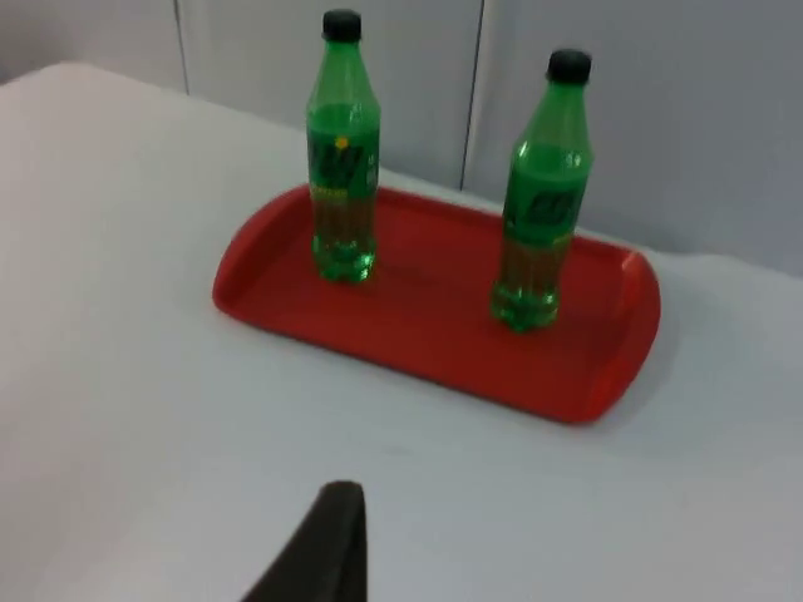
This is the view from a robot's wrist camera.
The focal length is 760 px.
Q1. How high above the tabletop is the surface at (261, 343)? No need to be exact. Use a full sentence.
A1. The surface at (261, 343) is 0 cm above the tabletop.

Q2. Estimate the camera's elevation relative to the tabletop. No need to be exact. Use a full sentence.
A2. The lens's height over the tabletop is 43 cm.

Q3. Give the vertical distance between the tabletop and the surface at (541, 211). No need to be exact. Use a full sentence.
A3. Measured up from the tabletop, the surface at (541, 211) is at 13 cm.

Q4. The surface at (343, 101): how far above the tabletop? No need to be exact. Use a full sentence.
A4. Measured up from the tabletop, the surface at (343, 101) is at 18 cm.

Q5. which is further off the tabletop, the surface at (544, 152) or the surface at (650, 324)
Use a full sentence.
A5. The one that's higher is the surface at (544, 152).

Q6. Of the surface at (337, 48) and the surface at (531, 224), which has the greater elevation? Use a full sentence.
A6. The one that's higher is the surface at (337, 48).

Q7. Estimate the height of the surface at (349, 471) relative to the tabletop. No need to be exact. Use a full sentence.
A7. Measured up from the tabletop, the surface at (349, 471) is at 0 cm.

